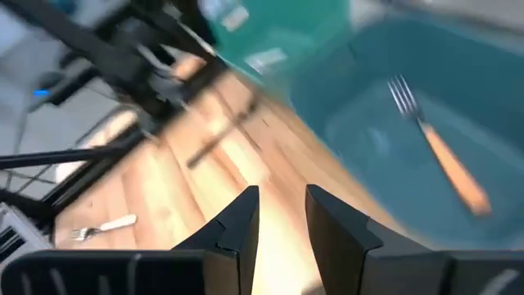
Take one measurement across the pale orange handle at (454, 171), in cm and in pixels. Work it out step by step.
Physical size ≈ 11.2 cm
Opposite edges: (425, 135), (487, 213)
Apparent size = √((487 - 425)² + (213 - 135)²) = 100 px
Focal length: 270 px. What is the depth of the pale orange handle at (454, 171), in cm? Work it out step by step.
Distance from the camera = focal length · physical size / apparent size = 270 · 11.2 / 100 = 30.2 cm
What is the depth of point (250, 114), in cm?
52.3
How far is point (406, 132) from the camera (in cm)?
36.6
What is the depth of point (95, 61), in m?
0.49
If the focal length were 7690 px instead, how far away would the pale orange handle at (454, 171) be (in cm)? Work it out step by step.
Distance from the camera = focal length · physical size / apparent size = 7690 · 11.2 / 100 = 861.3 cm
